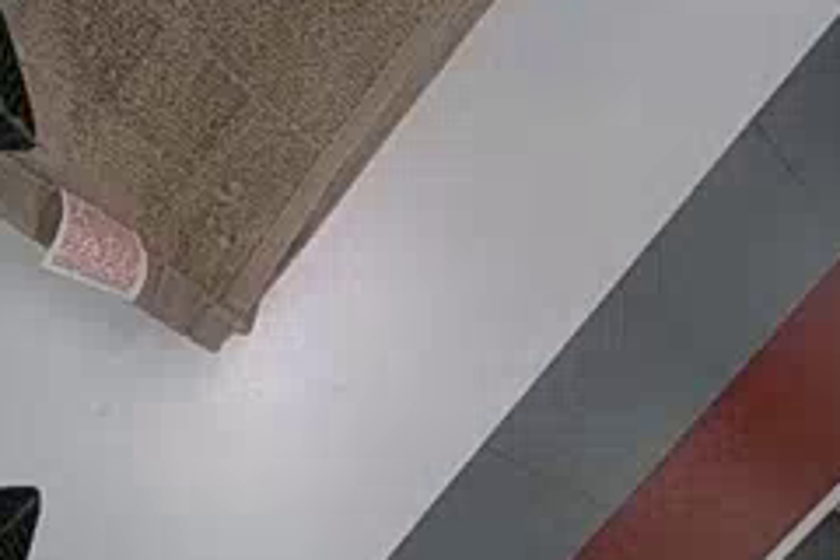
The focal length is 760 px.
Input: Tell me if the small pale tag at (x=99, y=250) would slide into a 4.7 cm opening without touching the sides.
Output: Yes
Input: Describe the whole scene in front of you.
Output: I see the corner of a brown, textured cloth with a hemmed edge on a smooth white surface. Beyond the edge of that surface are a grey tiled-looking floor and a band of red. Dark tips, probably my gripper's fingers, show at the left edge of the view.
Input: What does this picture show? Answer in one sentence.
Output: A brown towel-like cloth with a small pink and white tag lies on a white surface, with a grey floor and a red strip beyond it.
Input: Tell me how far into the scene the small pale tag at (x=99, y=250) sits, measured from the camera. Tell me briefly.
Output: About 20.2 cm from the camera.
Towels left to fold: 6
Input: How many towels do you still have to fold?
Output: I have 6 towels left to fold.
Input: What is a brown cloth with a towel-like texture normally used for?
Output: Drying or wiping things
